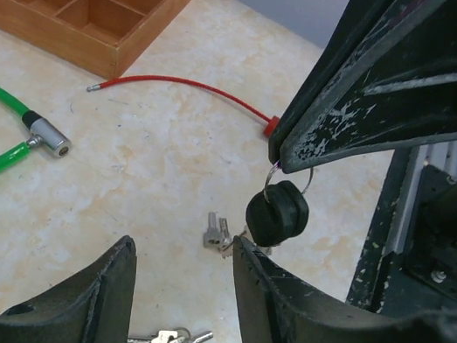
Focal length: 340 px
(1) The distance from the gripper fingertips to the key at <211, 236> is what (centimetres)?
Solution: Close to 19.3 centimetres.
